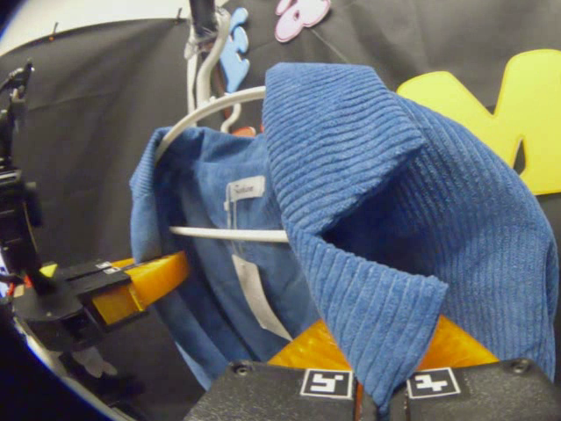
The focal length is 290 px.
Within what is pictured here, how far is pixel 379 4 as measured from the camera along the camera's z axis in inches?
18.72

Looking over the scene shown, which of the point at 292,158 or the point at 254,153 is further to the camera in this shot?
the point at 254,153

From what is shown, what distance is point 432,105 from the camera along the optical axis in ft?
1.43

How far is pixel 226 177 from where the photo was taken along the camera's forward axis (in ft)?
0.73

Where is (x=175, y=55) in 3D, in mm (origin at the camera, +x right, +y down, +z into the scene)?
(-531, -703, 999)

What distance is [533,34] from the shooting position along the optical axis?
252mm

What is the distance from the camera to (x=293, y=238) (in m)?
0.10

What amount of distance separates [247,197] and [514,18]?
59.6cm

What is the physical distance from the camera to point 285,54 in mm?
708

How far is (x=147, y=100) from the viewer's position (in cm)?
95.5

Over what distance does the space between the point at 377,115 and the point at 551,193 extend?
1.513 feet

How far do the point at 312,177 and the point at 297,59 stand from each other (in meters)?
0.74

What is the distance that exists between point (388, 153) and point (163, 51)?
1.28 meters

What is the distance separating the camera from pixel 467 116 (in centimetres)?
38.9

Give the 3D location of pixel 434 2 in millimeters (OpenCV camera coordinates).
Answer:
(281, -515, 380)

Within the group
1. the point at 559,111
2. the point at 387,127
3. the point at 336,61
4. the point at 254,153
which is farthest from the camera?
the point at 336,61

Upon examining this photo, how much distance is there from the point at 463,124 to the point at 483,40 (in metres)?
0.21

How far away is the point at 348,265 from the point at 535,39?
1.885ft

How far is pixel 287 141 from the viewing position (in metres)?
0.11

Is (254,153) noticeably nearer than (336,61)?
Yes

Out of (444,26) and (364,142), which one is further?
(444,26)

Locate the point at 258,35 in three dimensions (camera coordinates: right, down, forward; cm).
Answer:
(-13.1, -64.5, 78.6)

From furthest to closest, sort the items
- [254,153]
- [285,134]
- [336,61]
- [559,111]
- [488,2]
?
1. [336,61]
2. [488,2]
3. [559,111]
4. [254,153]
5. [285,134]
